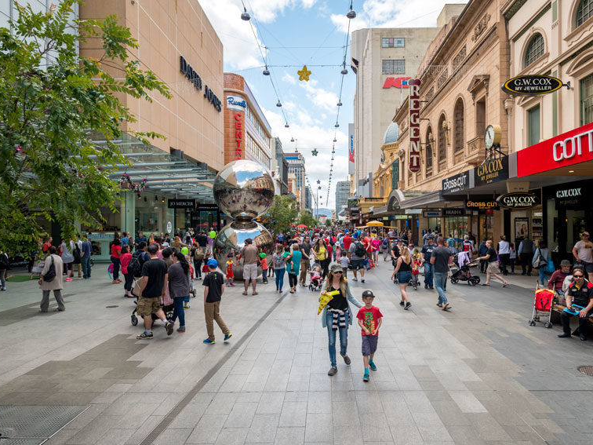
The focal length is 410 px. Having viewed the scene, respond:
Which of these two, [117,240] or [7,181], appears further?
[117,240]

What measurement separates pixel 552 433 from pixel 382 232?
142 ft

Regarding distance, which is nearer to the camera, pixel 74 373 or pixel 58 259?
pixel 74 373

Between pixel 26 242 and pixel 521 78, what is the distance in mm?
13498

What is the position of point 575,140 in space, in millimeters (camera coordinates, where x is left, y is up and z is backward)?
(-6300, 1845, -9505)

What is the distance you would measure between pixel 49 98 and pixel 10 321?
24.1ft

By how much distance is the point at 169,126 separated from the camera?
28413 millimetres

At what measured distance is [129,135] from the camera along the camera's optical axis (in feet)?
53.7

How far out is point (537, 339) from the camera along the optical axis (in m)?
7.84

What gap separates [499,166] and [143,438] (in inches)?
519

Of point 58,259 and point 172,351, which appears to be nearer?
point 172,351

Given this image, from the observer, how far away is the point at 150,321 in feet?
26.3

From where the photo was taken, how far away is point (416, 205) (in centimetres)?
2653

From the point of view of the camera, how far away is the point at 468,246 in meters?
17.2

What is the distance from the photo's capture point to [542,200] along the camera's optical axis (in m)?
17.4

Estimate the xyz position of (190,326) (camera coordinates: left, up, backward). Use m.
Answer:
(2.31, -2.25, -8.92)

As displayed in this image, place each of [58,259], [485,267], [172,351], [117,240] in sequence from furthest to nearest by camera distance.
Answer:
[485,267], [117,240], [58,259], [172,351]

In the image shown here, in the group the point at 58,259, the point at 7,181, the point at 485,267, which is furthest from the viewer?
the point at 485,267

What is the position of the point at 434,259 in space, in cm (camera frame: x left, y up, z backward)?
(-365, -97, -1102)

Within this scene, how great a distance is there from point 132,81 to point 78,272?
14.5 m

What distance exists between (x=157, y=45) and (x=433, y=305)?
24.2 metres

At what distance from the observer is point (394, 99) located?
70.6 m

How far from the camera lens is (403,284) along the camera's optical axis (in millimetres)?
10823
